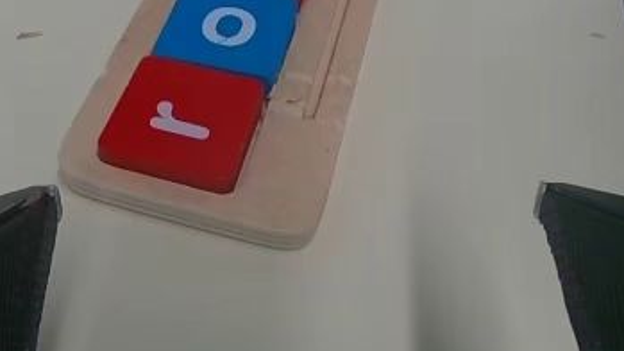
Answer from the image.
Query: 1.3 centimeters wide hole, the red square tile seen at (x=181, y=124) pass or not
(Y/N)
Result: N
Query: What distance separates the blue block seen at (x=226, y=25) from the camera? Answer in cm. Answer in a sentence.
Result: I'd say 18.2 centimeters.
